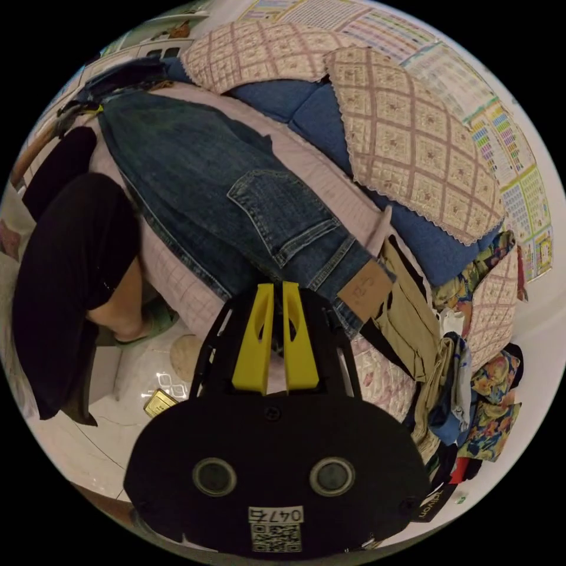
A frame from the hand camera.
### hey which is further back, the point at (334, 173) or the point at (207, 296)
Reply in plain English.
Of the point at (334, 173) and the point at (207, 296), the camera is farther from the point at (334, 173).

### Say the depth of the point at (305, 155). Reply in plain English.
The point at (305, 155) lies at roughly 606 millimetres from the camera.

### Which is closer: the point at (173, 328), the point at (410, 237)? Reply in plain English.
Checking the point at (173, 328) against the point at (410, 237), the one with less depth is the point at (410, 237).

### distance from camera to the point at (339, 210)? Reply in plain English.
From where the picture was taken, the point at (339, 210) is about 563 millimetres away.

